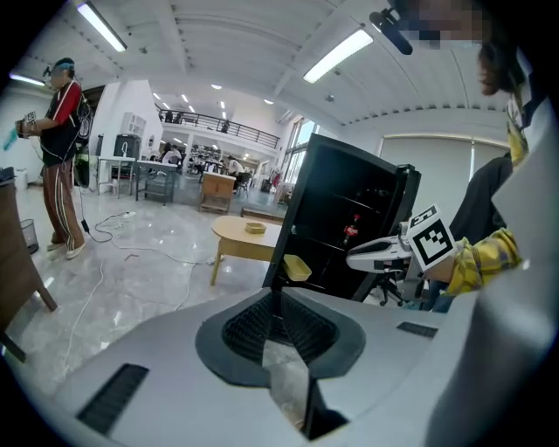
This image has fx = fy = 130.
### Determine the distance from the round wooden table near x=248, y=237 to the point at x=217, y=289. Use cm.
Approx. 48.0 cm.

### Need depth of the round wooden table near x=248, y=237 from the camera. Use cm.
Approx. 88.2 cm.

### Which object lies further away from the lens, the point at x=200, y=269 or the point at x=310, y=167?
The point at x=200, y=269.

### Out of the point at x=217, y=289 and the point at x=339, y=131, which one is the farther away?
The point at x=339, y=131.

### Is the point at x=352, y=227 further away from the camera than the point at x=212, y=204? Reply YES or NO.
NO.

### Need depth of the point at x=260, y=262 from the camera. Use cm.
Approx. 142.2 cm.

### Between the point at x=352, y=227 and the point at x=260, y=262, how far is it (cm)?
Approx. 111.8 cm.

